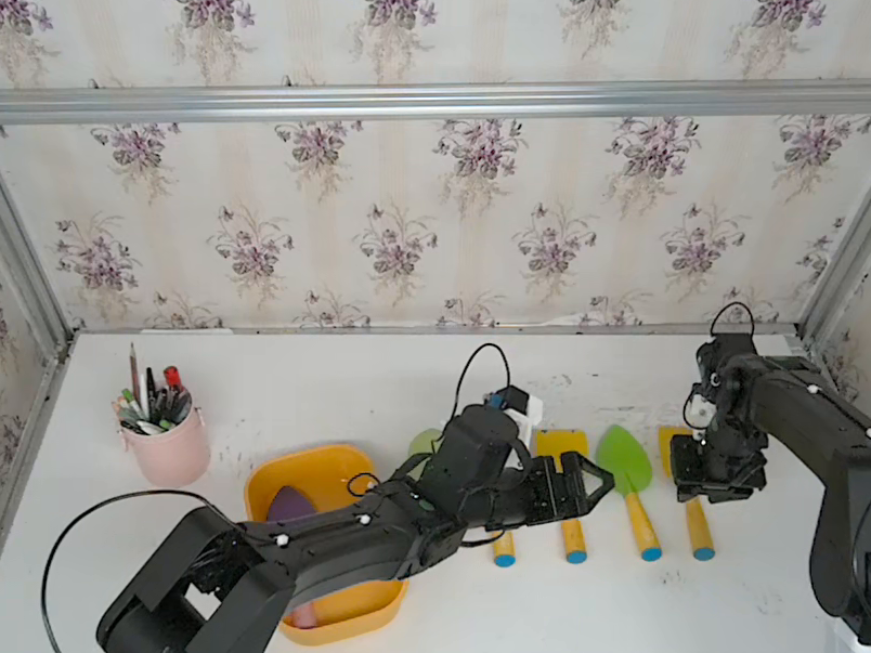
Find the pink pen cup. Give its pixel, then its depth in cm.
(159, 425), 95.8 cm
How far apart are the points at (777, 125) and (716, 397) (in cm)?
44.7
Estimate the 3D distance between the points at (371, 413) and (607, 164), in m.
0.472
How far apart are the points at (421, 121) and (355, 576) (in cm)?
64.1
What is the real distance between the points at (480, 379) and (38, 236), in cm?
74.6
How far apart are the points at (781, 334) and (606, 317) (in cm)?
27.7
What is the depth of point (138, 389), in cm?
100.5
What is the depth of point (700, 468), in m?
0.917
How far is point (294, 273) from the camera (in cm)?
118.6
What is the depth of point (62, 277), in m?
1.184
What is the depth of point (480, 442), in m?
0.697
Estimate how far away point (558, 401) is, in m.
1.150
